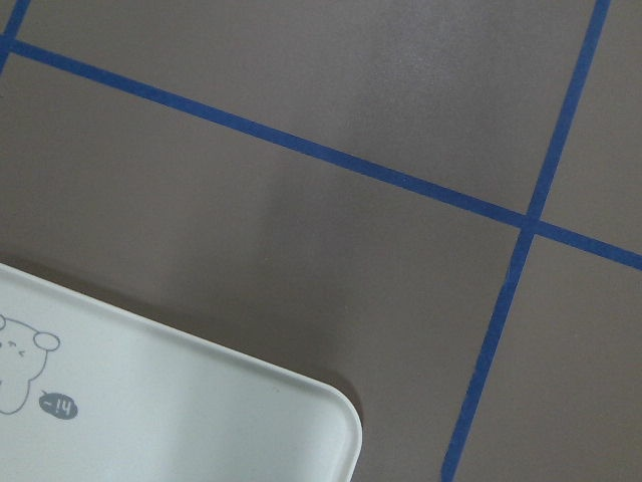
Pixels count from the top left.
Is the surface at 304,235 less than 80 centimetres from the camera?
Yes

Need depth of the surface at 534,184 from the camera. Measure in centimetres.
About 32.4 centimetres

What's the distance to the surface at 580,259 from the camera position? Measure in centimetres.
About 32.1 centimetres

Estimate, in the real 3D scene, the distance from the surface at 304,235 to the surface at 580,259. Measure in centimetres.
About 19.3 centimetres

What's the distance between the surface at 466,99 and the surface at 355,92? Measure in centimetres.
About 7.9 centimetres

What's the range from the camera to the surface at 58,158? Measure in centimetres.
About 33.3 centimetres

